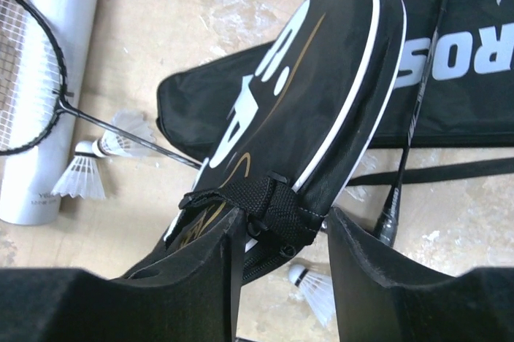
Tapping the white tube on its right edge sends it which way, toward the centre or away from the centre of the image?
away from the centre
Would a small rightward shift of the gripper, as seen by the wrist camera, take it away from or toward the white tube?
away from
